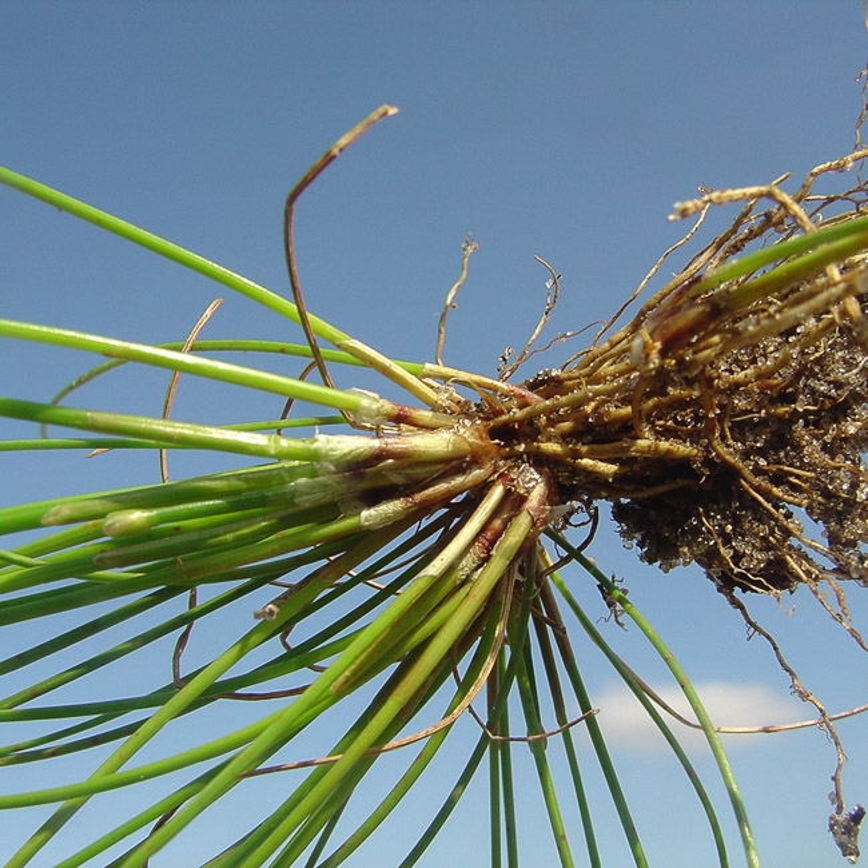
**Question:** How far does the camera sit from pixel (446,460)?
Options: 14.7 centimetres | 9.0 centimetres
**Answer:** 9.0 centimetres

**Question:** Give an estimate of the distance between the tangled root located at (729,403) and pixel (446,460).
**Answer:** 2.1 centimetres.

**Question:** What's the range from the camera to the tangled root?
Options: 2.9 centimetres | 4.2 centimetres | 9.1 centimetres | 6.2 centimetres
**Answer:** 9.1 centimetres

**Question:** Pixel (597,414) — depth?
Options: 18.6 centimetres | 75.5 centimetres | 37.5 centimetres | 9.3 centimetres
**Answer:** 9.3 centimetres

**Question:** What distance separates pixel (841,510) from the camera?
Options: 6.2 centimetres | 9.3 centimetres
**Answer:** 9.3 centimetres

